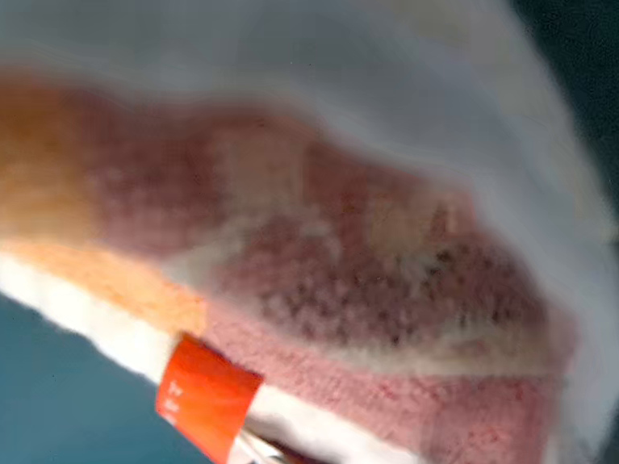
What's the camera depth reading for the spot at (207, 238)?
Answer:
Around 7.3 cm.
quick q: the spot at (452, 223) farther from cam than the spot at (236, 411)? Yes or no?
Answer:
no
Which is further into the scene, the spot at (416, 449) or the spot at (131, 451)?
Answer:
That would be the spot at (131, 451).
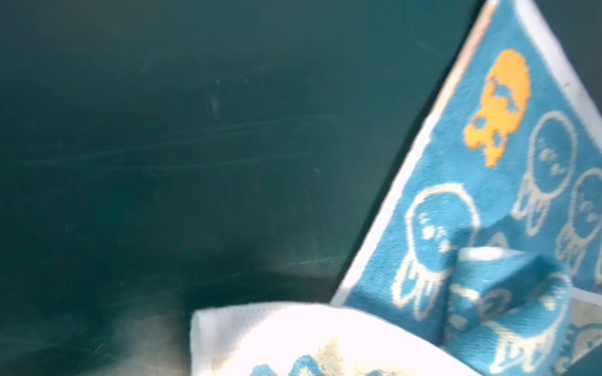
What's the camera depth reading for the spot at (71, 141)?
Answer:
Around 9.6 cm.
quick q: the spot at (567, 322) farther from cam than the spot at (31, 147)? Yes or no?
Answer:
yes
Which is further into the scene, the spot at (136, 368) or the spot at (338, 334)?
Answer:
That would be the spot at (338, 334).
